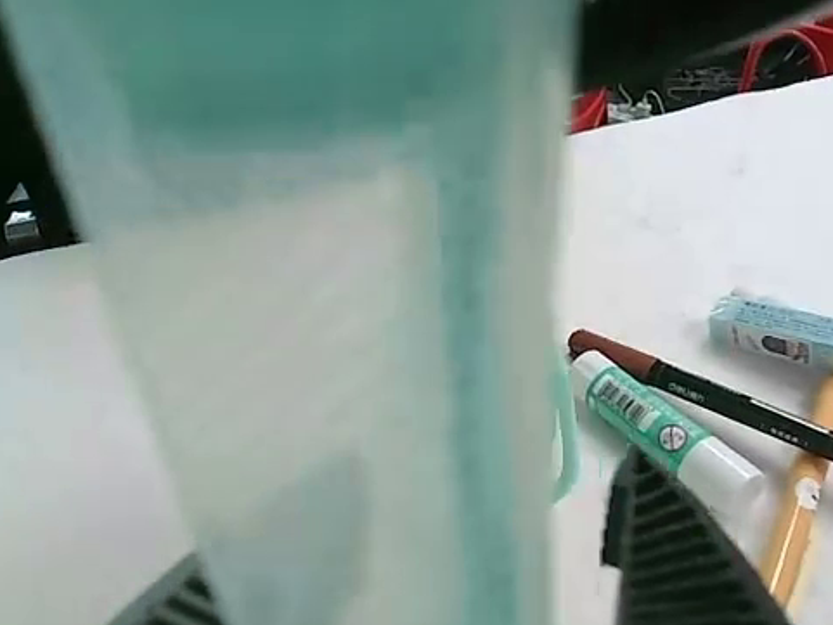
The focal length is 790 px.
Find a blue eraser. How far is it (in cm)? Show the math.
Location: (787, 335)
Edge pixels: (783, 357), (794, 310)
Size in the image = √((794 - 783)² + (357 - 310)²) = 48 px
Actual size ≈ 1.9 cm
Depth = focal length · actual size / size in the image = 790 · 1.9 / 48 = 31.3 cm
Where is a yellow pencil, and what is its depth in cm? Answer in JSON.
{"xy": [802, 501], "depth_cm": 24.4}
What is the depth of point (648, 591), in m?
0.090
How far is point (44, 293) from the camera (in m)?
0.346
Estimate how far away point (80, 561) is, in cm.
25.3
